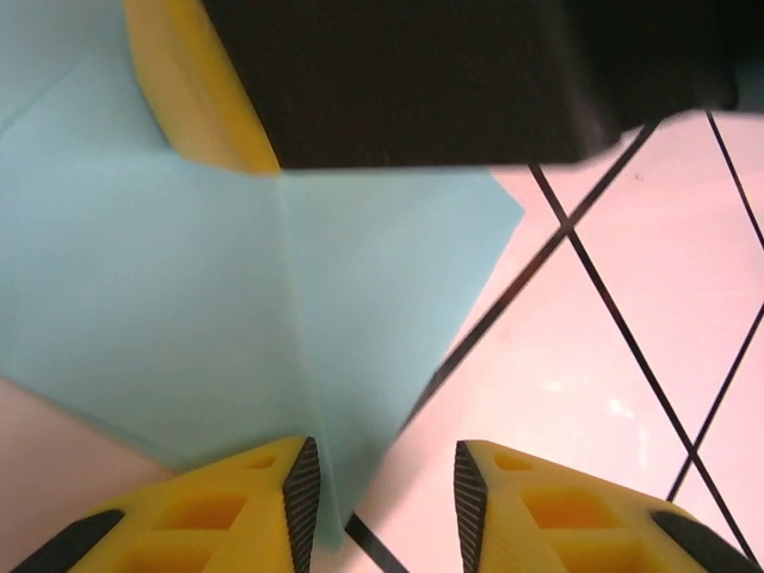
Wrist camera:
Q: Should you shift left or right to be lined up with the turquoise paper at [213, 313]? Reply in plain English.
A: I'm going with left.
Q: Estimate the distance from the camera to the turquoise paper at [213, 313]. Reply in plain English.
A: Depth: 8.8 centimeters.
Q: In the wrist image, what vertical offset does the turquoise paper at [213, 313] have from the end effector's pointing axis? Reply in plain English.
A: Move 2.9 centimeters up.
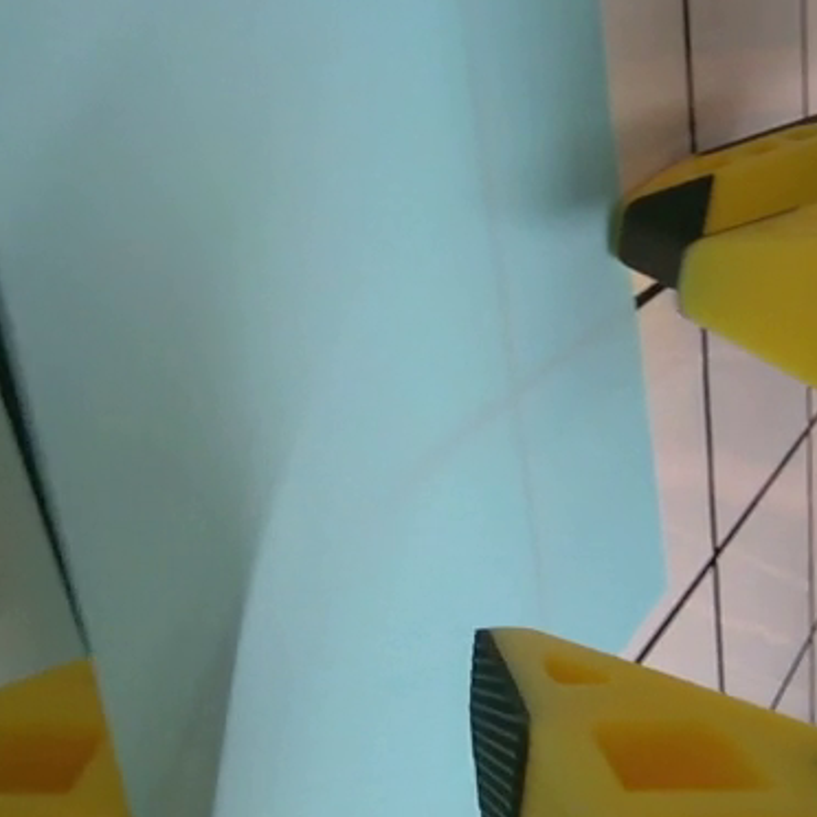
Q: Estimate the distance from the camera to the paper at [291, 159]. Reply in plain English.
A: Depth: 13.0 centimeters.
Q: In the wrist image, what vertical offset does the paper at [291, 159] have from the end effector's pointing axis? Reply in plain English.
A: Move 4.0 centimeters up.
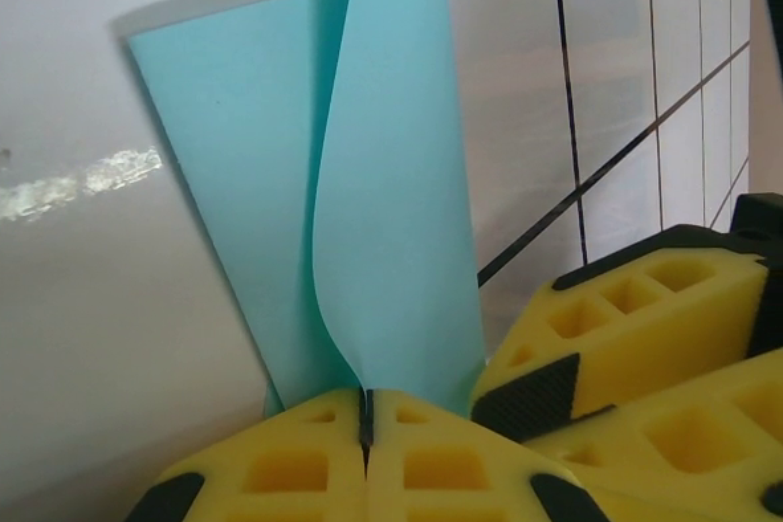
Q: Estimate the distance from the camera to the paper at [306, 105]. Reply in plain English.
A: Depth: 8.7 centimeters.
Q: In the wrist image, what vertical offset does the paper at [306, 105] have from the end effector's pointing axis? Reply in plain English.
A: Move 5.1 centimeters up.
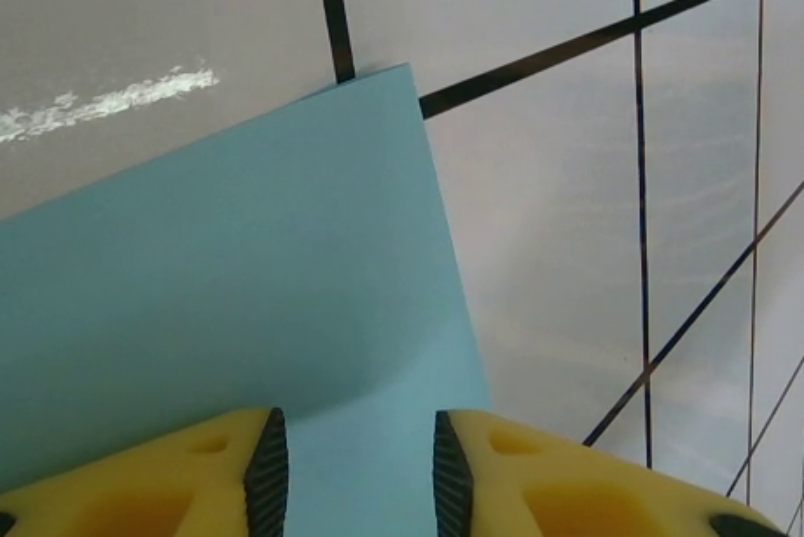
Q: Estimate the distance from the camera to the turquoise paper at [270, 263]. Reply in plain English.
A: Depth: 9.5 centimeters.
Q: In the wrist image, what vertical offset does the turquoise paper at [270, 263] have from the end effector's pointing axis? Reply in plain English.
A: Move 2.1 centimeters up.
